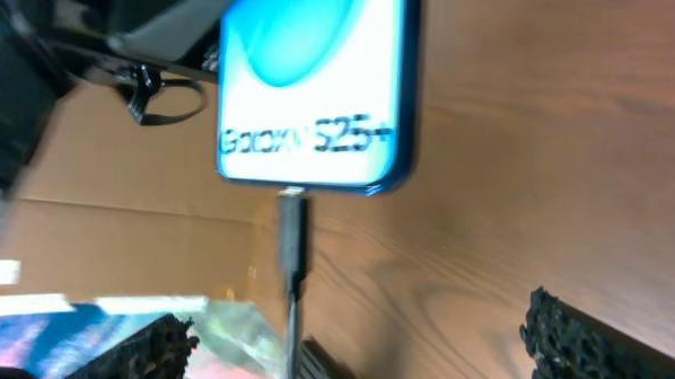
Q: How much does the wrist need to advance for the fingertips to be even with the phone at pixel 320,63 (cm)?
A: 1.8 cm
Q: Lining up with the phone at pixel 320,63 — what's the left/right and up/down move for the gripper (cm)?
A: left 0.5 cm, then up 6.5 cm
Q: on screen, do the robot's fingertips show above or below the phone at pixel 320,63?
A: below
